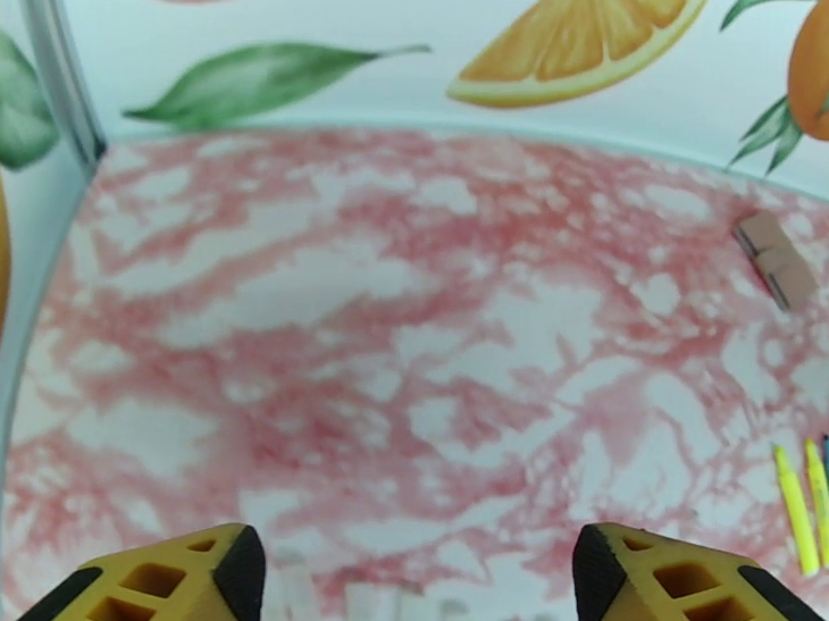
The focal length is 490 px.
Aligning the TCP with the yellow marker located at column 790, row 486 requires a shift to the right.
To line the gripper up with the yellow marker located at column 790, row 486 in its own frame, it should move 0.29 meters to the right and 0.16 meters down.
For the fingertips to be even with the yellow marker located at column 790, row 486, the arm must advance 0.12 meters.
